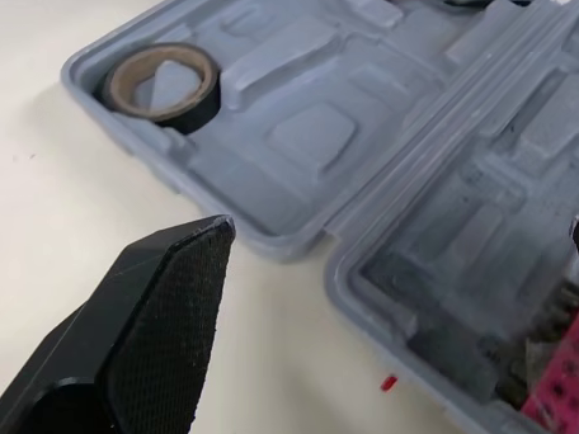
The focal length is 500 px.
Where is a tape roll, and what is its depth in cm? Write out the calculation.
Location: (193, 112)
Endpoints: (116, 65), (220, 100)
Apparent size = √((220 - 116)² + (100 - 65)²) = 110 px
Real size ≈ 4.5 cm
Depth = focal length × real size / apparent size = 500 × 4.5 / 110 = 20.5 cm
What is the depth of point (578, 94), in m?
0.205
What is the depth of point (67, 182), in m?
0.179
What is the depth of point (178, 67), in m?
0.202
